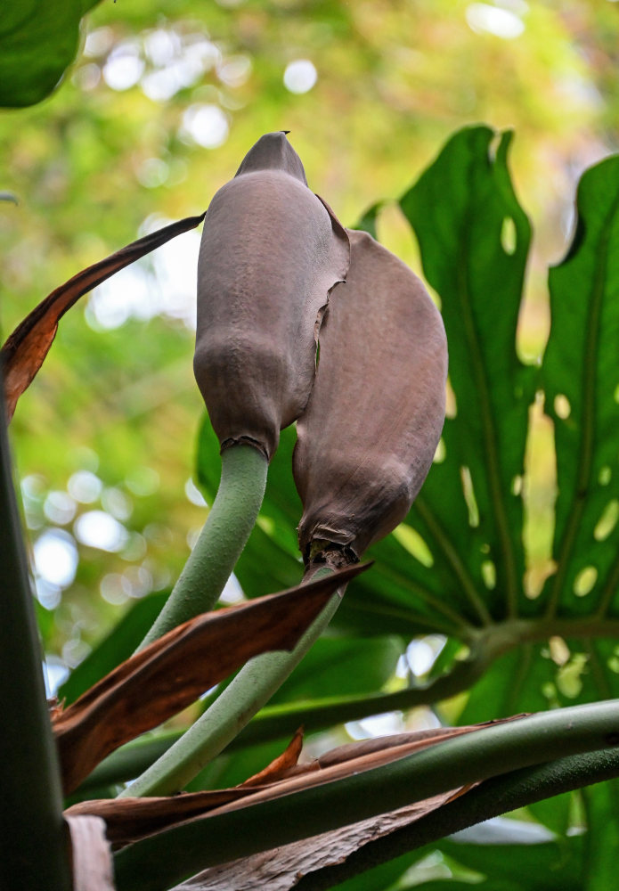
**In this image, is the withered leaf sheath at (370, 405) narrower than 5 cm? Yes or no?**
no

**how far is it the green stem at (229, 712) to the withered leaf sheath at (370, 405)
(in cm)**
approximately 20.5 cm

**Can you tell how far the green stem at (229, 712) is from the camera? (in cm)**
approximately 86.8 cm

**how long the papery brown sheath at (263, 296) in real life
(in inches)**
approximately 7.4 in

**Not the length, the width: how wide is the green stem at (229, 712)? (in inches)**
approximately 0.9 in

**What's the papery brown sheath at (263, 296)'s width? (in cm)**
approximately 7.7 cm

